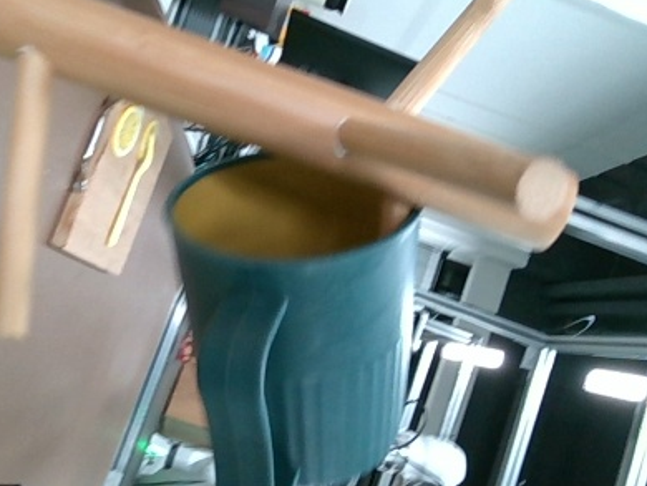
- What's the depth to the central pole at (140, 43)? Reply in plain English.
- It's about 17.1 centimeters away.
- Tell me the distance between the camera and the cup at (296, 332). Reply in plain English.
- It's about 17.7 centimeters away.
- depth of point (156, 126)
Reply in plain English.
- Maybe 87.2 centimeters.
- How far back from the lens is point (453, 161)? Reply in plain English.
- Looks like 13.0 centimeters.
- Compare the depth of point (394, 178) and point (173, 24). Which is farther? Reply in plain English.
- Point (173, 24) is the farther one.
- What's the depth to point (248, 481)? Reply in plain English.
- It's 18.8 centimeters away.
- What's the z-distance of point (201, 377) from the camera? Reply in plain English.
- Estimated at 17.5 centimeters.
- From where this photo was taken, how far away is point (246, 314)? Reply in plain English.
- Somewhere near 17.1 centimeters.
